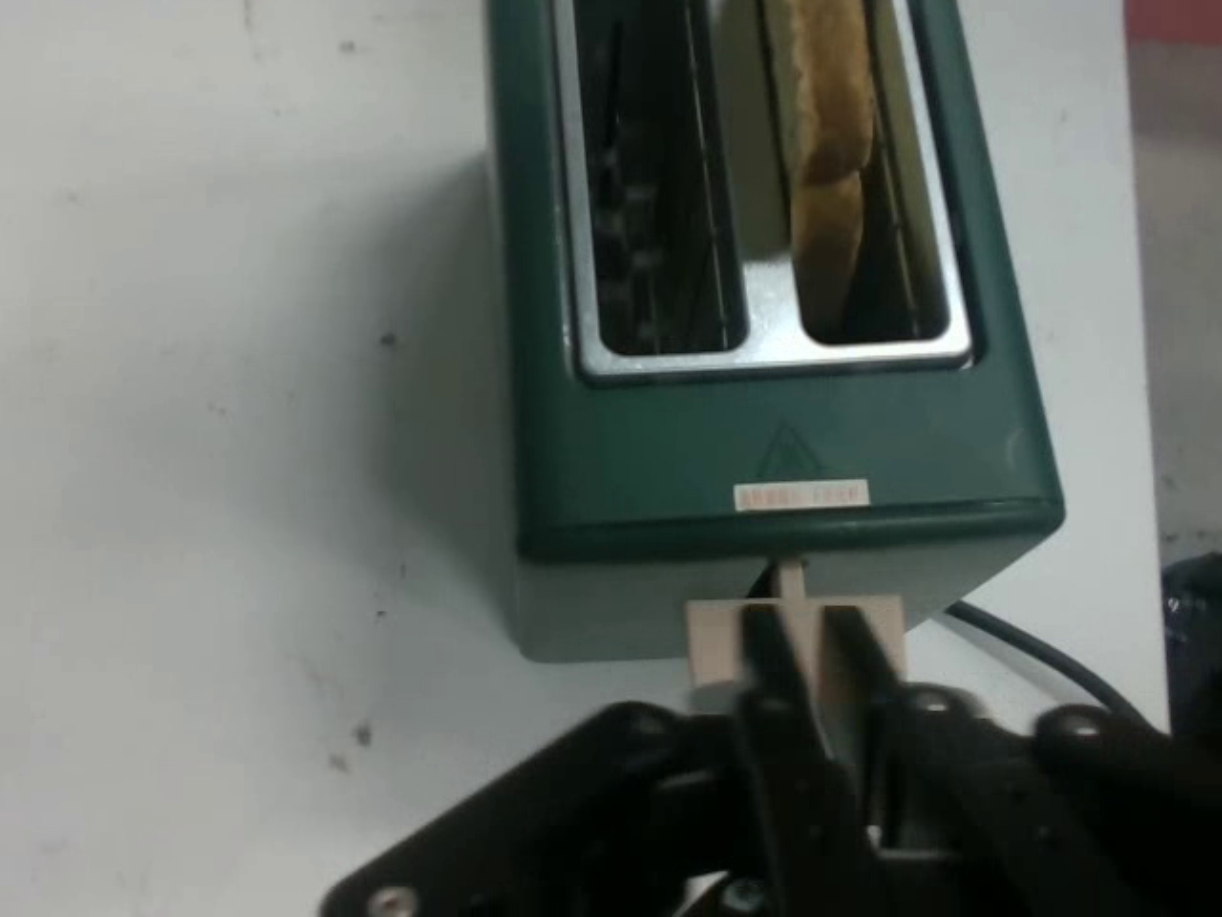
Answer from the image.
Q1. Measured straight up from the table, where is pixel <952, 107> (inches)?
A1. around 6.3 inches

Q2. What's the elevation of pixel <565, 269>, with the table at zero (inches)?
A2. around 6.6 inches

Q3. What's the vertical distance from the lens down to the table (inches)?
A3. around 16.4 inches

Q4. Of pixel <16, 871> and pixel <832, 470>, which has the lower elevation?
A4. pixel <16, 871>

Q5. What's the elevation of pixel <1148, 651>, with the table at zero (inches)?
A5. around 0.0 inches

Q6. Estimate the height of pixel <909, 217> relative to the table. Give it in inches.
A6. around 6.1 inches

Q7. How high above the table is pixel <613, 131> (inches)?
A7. around 3.6 inches

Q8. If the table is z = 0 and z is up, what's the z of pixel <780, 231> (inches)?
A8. around 6.5 inches

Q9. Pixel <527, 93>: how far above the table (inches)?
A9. around 6.4 inches

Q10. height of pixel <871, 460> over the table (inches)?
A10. around 6.5 inches

